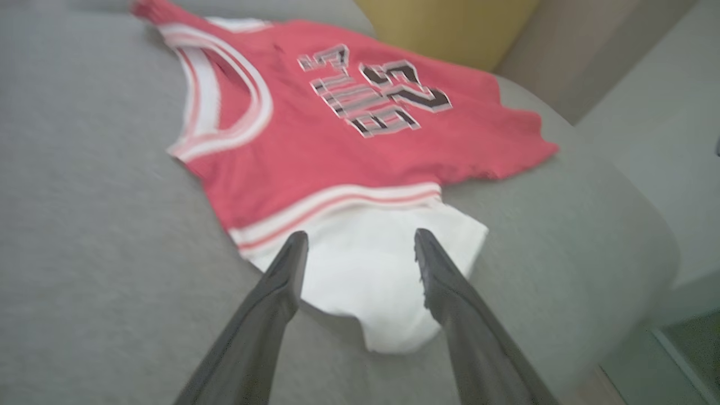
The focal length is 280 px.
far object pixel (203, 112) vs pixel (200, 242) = Pixel (203, 112)
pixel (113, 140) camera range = 7 inches
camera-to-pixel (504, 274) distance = 9 inches
